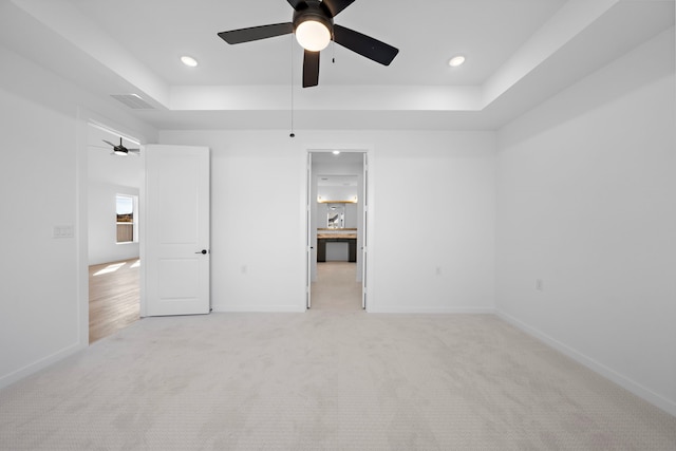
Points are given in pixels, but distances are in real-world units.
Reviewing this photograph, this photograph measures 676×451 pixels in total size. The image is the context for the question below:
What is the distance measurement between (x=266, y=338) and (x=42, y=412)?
1.54 meters

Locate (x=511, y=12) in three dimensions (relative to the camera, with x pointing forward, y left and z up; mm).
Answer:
(1862, -1296, 1592)

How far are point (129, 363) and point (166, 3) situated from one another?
9.41 feet

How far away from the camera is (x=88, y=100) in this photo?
95.3 inches

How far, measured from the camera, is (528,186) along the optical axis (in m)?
2.84

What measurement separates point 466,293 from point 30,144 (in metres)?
4.73

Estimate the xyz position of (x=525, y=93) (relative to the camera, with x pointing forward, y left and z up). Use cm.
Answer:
(247, -186, 131)

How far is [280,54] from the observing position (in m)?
2.33

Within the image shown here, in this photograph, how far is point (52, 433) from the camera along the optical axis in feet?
4.75

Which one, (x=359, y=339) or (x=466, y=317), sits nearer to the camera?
(x=359, y=339)

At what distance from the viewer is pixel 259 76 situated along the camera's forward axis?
266 centimetres

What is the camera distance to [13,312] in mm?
1909

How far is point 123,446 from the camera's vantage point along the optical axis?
1371mm

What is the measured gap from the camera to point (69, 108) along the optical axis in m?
2.27

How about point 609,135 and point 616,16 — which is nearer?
point 616,16

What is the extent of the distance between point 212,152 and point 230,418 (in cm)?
307

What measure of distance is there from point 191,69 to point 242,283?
256 cm

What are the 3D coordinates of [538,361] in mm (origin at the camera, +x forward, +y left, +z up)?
(2221, -1780, -1212)

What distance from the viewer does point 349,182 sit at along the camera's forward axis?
824 cm

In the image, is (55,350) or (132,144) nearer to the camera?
(55,350)

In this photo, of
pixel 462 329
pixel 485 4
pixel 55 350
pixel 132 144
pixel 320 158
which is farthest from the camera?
pixel 132 144

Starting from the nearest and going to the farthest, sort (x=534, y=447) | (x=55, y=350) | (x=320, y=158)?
(x=534, y=447) < (x=55, y=350) < (x=320, y=158)

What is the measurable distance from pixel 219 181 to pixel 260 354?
230cm
